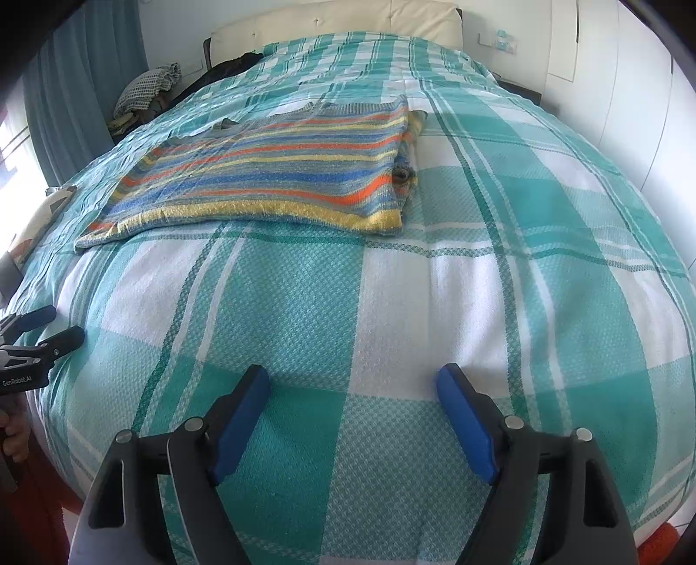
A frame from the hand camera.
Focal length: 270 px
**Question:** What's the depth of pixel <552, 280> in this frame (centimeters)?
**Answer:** Looks like 11.4 cm.

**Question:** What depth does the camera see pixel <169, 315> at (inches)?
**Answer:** That's 4.7 in.

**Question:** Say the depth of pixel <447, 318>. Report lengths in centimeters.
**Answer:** Looks like 10.9 cm.

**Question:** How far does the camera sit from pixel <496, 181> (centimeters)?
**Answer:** About 17.5 cm.

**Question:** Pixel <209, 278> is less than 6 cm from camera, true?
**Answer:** No.

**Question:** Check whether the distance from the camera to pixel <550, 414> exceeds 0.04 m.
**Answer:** Yes.

